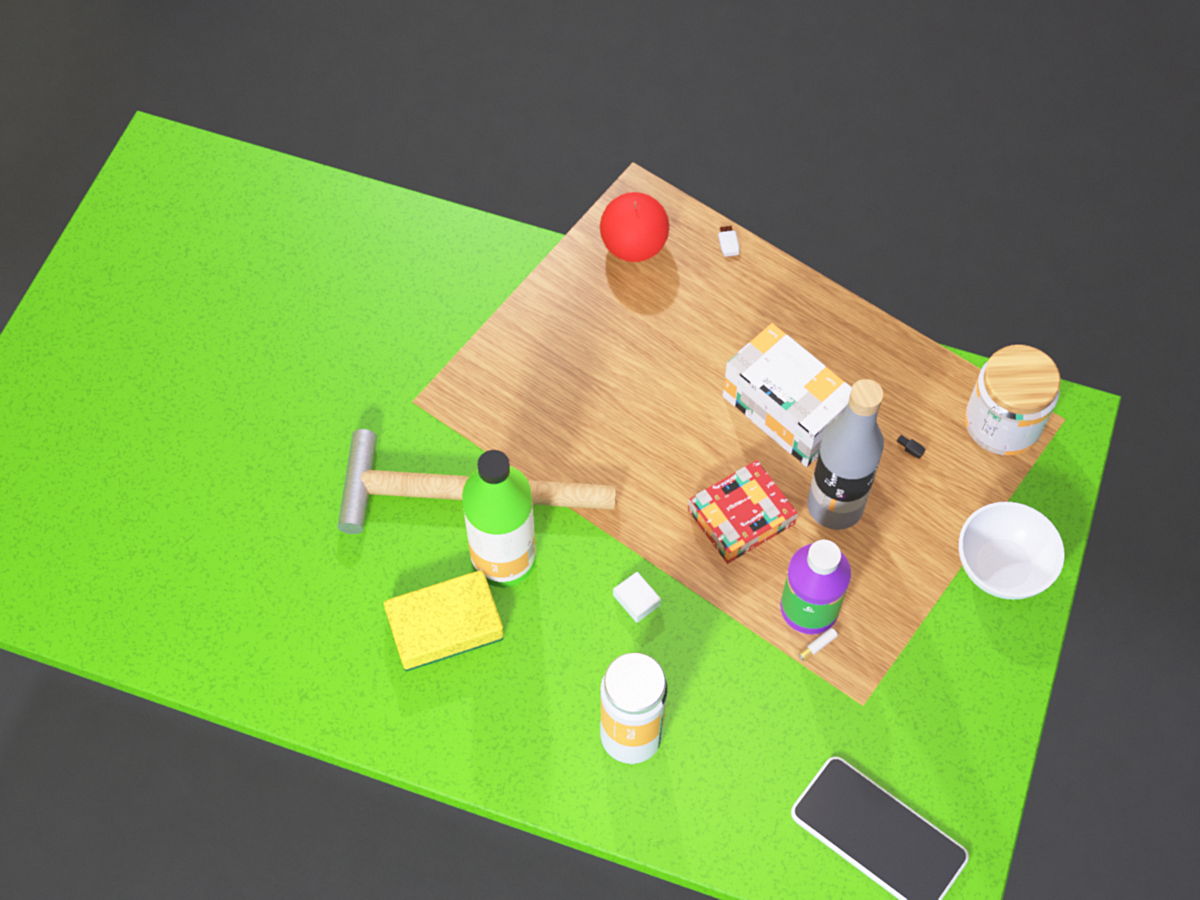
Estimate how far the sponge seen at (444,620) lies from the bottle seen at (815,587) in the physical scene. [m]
That's roughly 0.37 m.
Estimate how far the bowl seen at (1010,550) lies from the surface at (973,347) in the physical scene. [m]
That's roughly 0.94 m.
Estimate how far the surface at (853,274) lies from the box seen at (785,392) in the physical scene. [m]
That's roughly 0.99 m.
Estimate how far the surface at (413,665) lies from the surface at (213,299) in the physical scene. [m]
That's roughly 0.51 m.
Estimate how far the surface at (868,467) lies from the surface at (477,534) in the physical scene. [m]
That's roughly 0.39 m.
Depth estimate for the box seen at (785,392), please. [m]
It's about 1.77 m away.
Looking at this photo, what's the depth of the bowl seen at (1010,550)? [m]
The bowl seen at (1010,550) sits about 1.76 m away.
